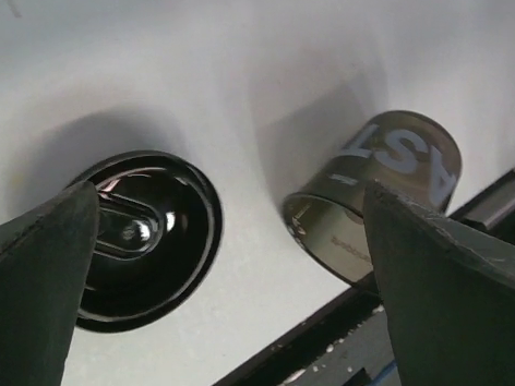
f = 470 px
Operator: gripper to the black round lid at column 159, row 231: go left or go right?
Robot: Going by the photo, left.
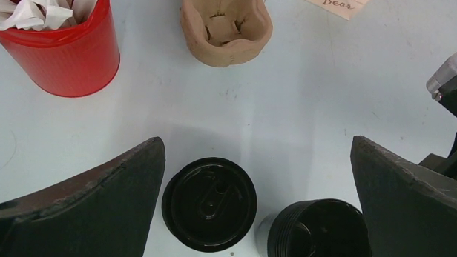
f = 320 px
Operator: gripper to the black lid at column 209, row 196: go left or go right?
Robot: Going by the photo, left.
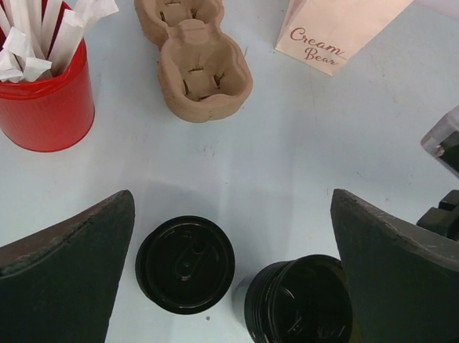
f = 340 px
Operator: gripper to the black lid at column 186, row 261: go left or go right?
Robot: Going by the photo, left.
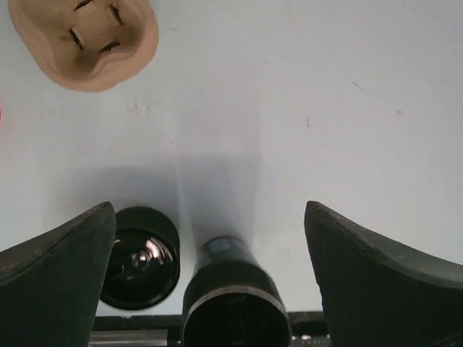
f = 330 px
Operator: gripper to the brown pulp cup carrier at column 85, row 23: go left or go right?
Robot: Going by the photo, left.
